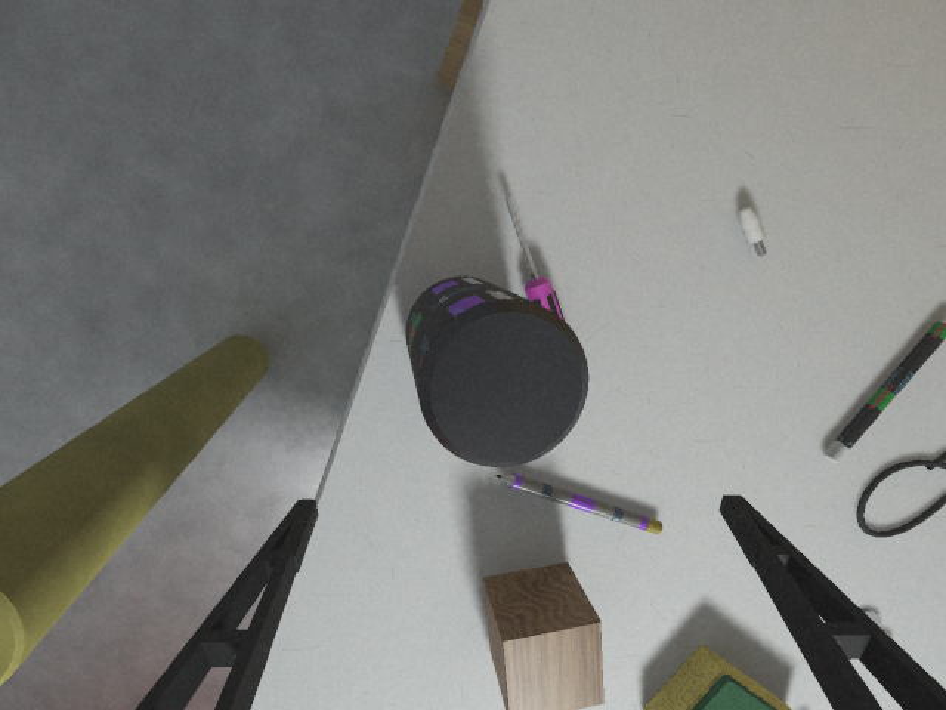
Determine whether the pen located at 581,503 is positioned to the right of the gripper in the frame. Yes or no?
Yes
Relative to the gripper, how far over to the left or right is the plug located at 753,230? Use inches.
It comes to 6.3 inches to the right.
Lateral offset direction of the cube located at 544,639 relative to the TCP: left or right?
That's right.
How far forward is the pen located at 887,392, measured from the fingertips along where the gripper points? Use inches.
8.7 inches in the pointing direction.
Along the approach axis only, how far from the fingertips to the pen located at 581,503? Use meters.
The pen located at 581,503: 0.174 meters.
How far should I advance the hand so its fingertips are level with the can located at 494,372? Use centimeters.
About 8.3 centimeters along the axis.
